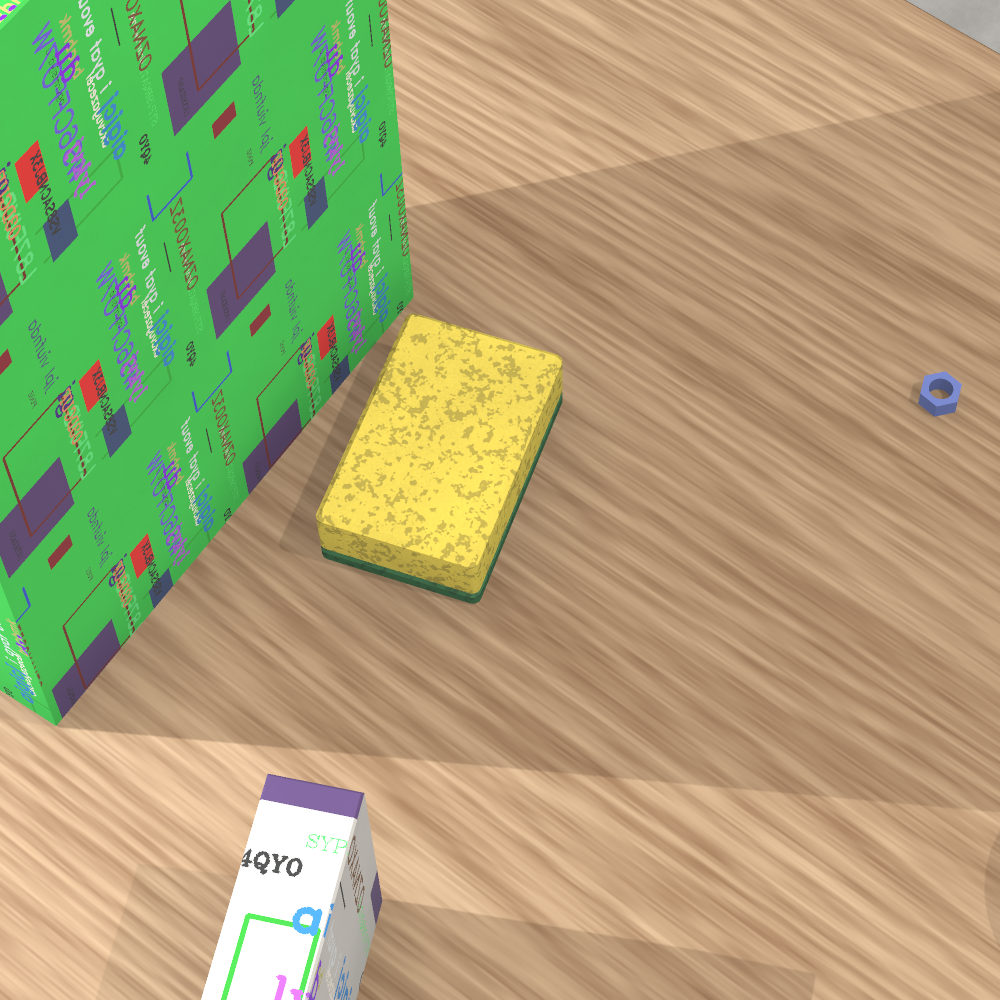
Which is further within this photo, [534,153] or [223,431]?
[534,153]

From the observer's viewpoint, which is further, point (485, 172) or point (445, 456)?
point (485, 172)

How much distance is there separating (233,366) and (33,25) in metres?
0.208

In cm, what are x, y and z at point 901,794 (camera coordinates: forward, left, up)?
(83.4, -12.6, -9.3)

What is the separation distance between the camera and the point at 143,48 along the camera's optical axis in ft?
2.264

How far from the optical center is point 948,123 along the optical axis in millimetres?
968

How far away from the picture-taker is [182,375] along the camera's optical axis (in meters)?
0.805

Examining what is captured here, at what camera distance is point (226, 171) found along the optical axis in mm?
764

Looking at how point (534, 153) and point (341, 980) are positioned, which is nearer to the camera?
point (341, 980)

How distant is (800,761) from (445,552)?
13.1 cm

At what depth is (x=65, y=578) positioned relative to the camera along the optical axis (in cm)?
80.5

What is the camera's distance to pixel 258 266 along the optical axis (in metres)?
0.813

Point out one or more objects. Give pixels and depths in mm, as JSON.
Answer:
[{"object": "nut", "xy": [941, 384], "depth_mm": 907}]

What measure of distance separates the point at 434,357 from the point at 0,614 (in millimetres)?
179

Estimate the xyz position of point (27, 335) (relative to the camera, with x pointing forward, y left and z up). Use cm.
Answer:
(71.2, 12.7, 4.4)

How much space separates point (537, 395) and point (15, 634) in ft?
0.632

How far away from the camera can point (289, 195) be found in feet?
2.649

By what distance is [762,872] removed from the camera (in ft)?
2.698
